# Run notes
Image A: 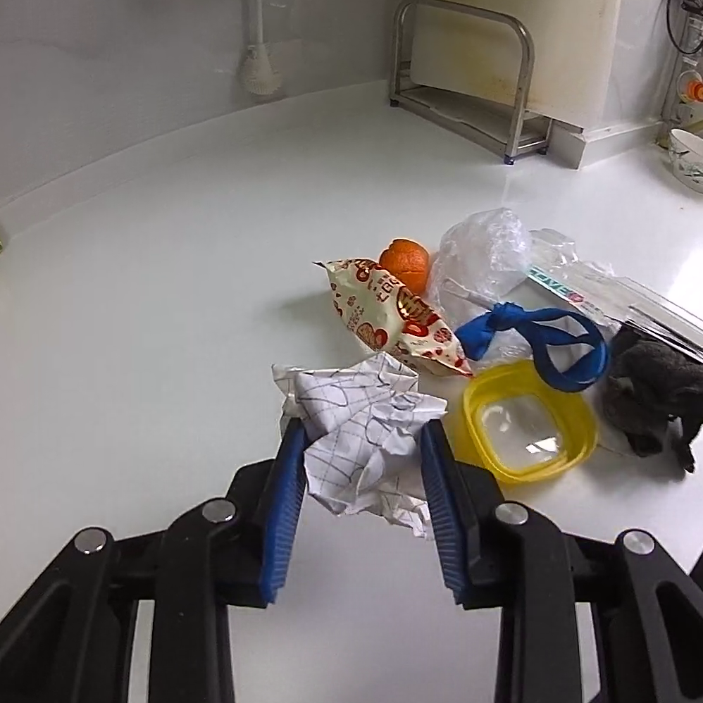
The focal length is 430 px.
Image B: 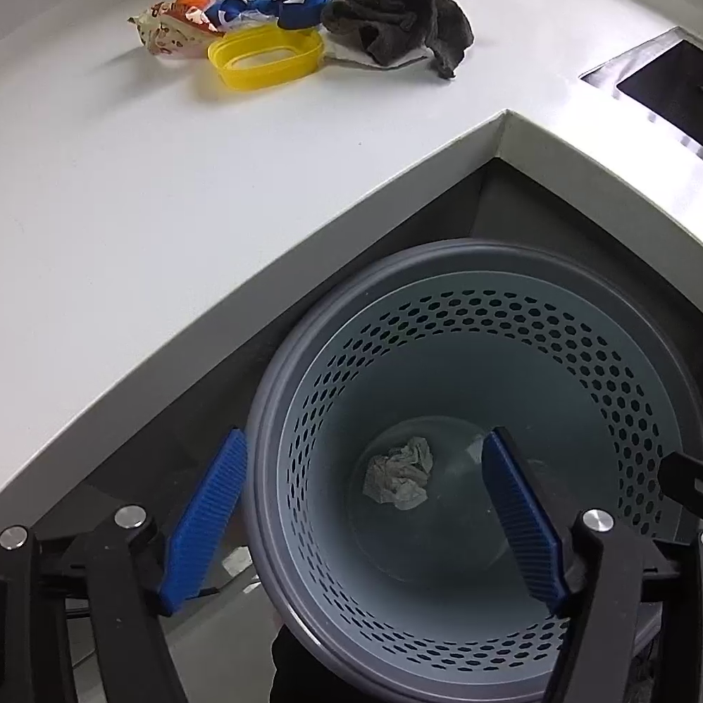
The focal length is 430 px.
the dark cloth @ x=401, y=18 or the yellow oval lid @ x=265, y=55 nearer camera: The dark cloth.
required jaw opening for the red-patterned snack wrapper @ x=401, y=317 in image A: 4 cm.
